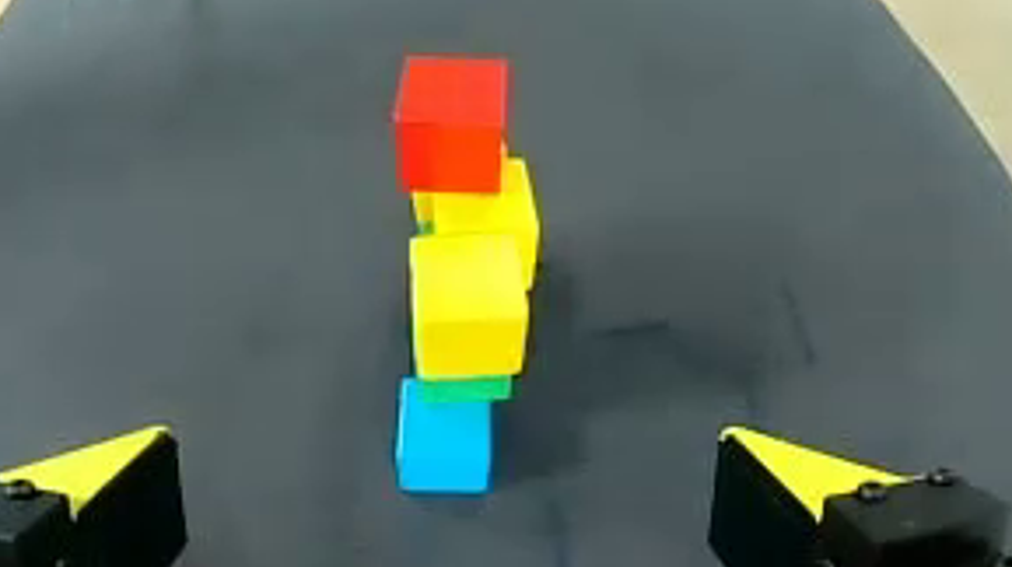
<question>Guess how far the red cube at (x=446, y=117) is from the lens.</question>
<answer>About 20.5cm</answer>
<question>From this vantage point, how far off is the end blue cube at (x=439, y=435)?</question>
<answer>About 22.9cm</answer>
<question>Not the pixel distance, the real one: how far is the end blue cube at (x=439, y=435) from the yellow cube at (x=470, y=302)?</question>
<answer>About 6.2cm</answer>
